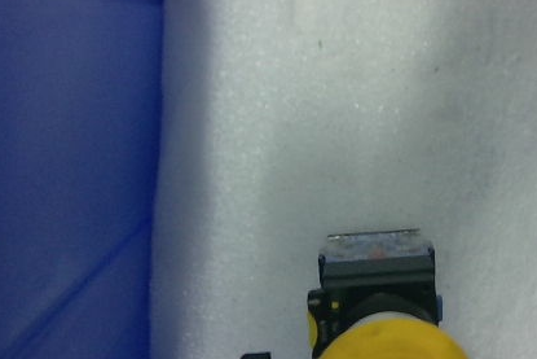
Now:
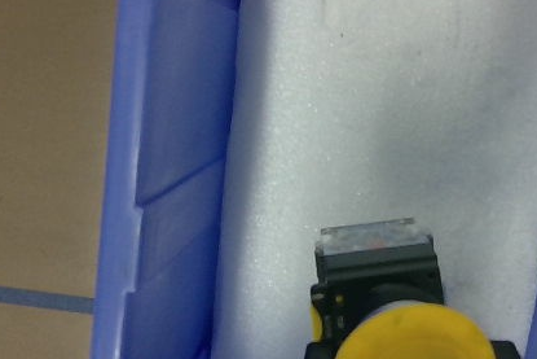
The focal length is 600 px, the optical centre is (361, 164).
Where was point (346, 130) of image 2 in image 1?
[328, 182]
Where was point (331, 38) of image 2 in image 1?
[305, 48]
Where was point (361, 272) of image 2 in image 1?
moved
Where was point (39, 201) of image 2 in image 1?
out of view
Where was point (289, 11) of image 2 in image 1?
[239, 7]
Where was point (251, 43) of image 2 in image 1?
[183, 56]
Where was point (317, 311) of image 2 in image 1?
moved
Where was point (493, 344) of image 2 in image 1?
on the gripper
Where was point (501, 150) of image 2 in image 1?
out of view
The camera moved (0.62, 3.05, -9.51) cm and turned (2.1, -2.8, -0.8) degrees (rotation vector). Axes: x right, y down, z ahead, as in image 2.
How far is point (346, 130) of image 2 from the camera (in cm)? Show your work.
In image 1: (328, 182)
Lens distortion: small
With the camera's turn undone = (328, 182) rotated by (-2.1, 2.8, 0.8) degrees = (357, 204)
Disparity in y = 204 - 130 = 74 px
Pixels from centre = 204 - 164 = 40 px
Depth = (focal length × move down - pixels from centre × move ahead) / disparity = (600 × 3.05 - 40 × (-9.51)) / 74 = (1830 - (-380.4)) / 74 = 2210.4 / 74 = 29.9 cm
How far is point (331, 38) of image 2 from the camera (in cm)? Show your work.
In image 1: (305, 48)
Lens distortion: small
With the camera's turn undone = (305, 48) rotated by (-2.1, 2.8, 0.8) degrees = (336, 70)
Disparity in y = 70 - 38 = 32 px
Pixels from centre = 70 - 164 = -94 px
Depth = (focal length × move down - pixels from centre × move ahead) / disparity = (600 × 3.05 - (-94) × (-9.51)) / 32 = (1830 - 893.94) / 32 = 936.06 / 32 = 29.3 cm
